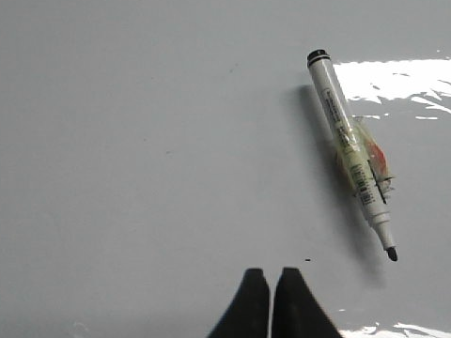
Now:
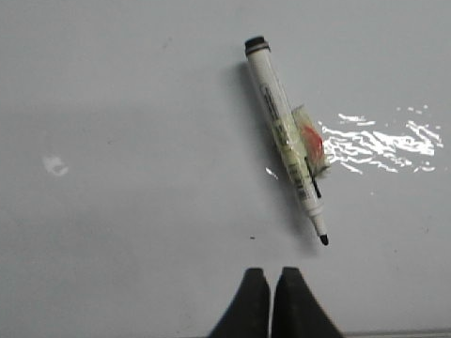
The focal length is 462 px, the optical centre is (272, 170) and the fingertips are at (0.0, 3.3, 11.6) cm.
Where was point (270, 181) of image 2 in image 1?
[328, 199]
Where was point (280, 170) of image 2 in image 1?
[340, 186]
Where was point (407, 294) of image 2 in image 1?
out of view
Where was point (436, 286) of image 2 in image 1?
out of view
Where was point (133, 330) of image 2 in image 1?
out of view
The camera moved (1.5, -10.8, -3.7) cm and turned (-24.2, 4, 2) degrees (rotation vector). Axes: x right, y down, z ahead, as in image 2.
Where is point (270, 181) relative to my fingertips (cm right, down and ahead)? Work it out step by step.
In image 1: (328, 199)
Lens distortion: small
With the camera's turn undone = (328, 199) rotated by (24.2, -4, -2) degrees = (295, -5)
Parallax in y = -5 − 181 = -186 px
Pixels from centre = -5 − 170 = -175 px
Depth = (focal length × move down − pixels from centre × move ahead) ÷ parallax = (462 × (-10.8) − (-175) × (-3.7)) ÷ (-186) = (-4989.6 − 647.5) ÷ (-186) = -5637.1 ÷ (-186) = 30.3 cm
Right of the camera = (x − centre x) × depth ÷ focal length = (270 − 272) × 30.3 ÷ 462 = -0.1 cm
Down from the camera = (y − centre y) × depth ÷ focal length = (181 − 170) × 30.3 ÷ 462 = 0.7 cm
Offset = (right, down, depth) − fingertips = (-0.1, 0.7, 30.3) − (0.0, 3.3, 11.6) = (-0.1, -2.6, 18.7) cm
Would the fingertips close on that exact spot? no
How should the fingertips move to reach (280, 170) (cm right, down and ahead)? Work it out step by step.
In image 1: (340, 186)
Lens distortion: small
With the camera's turn undone = (340, 186) rotated by (24.2, -4, -2) degrees = (308, -20)
Parallax in y = -20 − 170 = -190 px
Pixels from centre = -20 − 170 = -190 px
Depth = (focal length × move down − pixels from centre × move ahead) ÷ parallax = (462 × (-10.8) − (-190) × (-3.7)) ÷ (-190) = (-4989.6 − 703) ÷ (-190) = -5692.6 ÷ (-190) = 30.0 cm
Right of the camera = (x − centre x) × depth ÷ focal length = (280 − 272) × 30.0 ÷ 462 = 0.5 cm
Down from the camera = (y − centre y) × depth ÷ focal length = (170 − 170) × 30.0 ÷ 462 = 0.0 cm
Offset = (right, down, depth) − fingertips = (0.5, 0.0, 30.0) − (0.0, 3.3, 11.6) = (0.5, -3.3, 18.4) cm
Would the fingertips close on that exact spot? no
